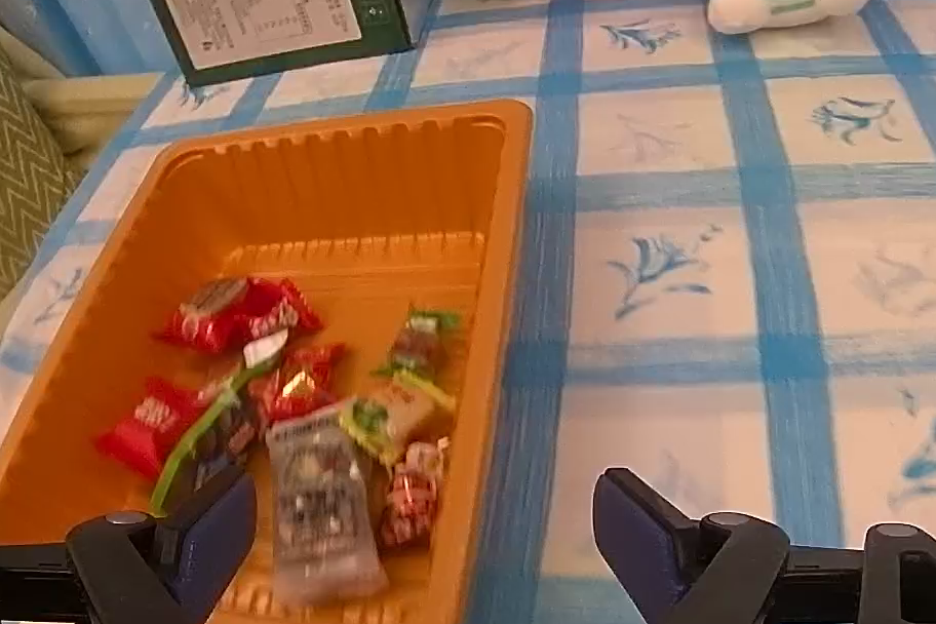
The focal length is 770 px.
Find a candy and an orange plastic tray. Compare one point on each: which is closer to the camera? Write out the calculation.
Candy: at (230, 313), depth ≈ 37.1 cm
Orange plastic tray: at (384, 211), depth ≈ 41.3 cm
Compare the depths: 37.1 < 41.3
Closer to the camera: candy
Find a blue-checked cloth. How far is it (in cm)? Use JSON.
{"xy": [920, 258], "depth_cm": 31.5}
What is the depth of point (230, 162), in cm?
41.6
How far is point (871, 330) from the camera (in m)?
0.30
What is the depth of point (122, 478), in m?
0.34
